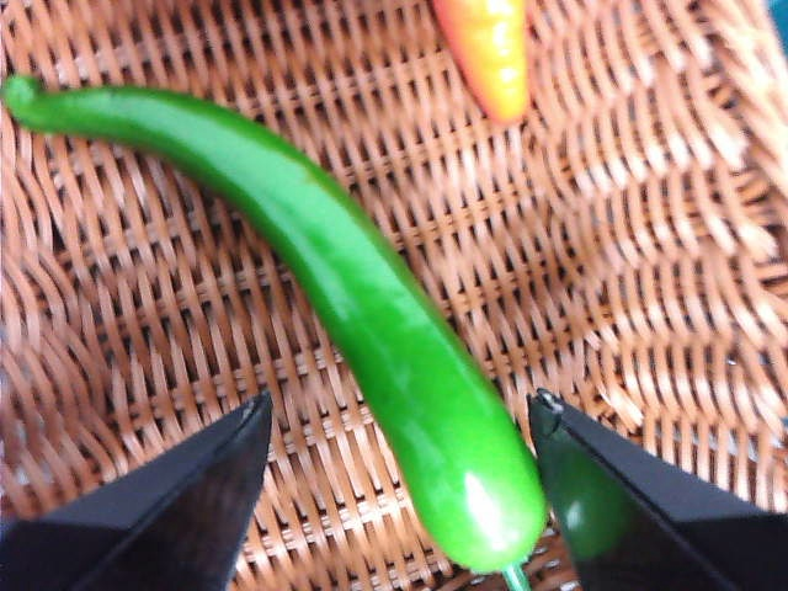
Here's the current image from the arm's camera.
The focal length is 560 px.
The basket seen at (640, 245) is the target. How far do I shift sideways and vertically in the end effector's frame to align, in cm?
right: 6.2 cm, up: 3.3 cm
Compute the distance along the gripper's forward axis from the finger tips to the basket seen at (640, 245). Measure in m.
0.027 m
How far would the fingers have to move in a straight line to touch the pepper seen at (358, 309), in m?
0.027 m
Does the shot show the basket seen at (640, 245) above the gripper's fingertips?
yes
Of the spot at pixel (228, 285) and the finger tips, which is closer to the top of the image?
the spot at pixel (228, 285)
